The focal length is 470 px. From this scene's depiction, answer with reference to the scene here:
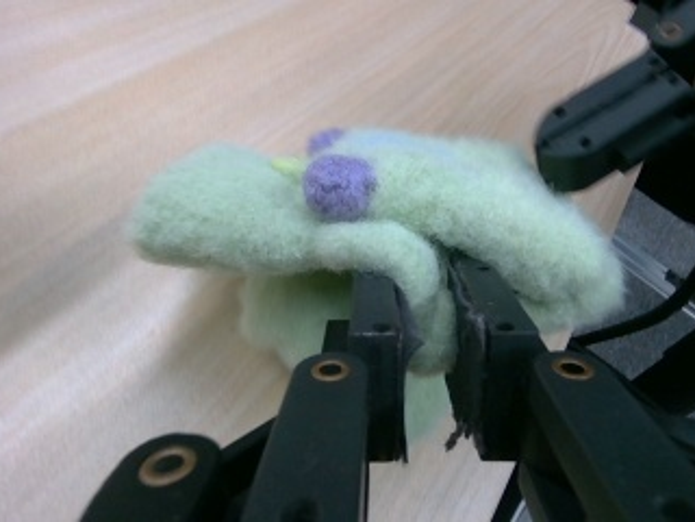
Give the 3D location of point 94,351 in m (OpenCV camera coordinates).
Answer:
(-0.066, 0.024, 0.130)

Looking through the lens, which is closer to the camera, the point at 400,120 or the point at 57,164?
the point at 57,164

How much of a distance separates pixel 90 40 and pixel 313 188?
150 millimetres

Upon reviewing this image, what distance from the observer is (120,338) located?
133mm

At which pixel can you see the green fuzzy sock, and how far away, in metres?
[381, 222], 0.087 metres

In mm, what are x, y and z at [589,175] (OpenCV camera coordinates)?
(69, -25, 130)

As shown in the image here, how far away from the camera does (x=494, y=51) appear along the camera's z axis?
26.1cm

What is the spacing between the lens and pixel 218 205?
91 mm

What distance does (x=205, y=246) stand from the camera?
0.091 metres

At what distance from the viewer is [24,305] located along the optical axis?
5.16 inches

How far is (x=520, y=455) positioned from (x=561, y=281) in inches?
1.64

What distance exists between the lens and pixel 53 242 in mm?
141

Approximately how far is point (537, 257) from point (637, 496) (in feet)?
0.196

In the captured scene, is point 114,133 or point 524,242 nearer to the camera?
point 524,242

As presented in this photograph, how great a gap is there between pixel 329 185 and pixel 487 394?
0.044 meters

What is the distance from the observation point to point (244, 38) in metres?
0.209

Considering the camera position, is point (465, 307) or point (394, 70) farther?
point (394, 70)

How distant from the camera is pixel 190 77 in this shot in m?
0.188
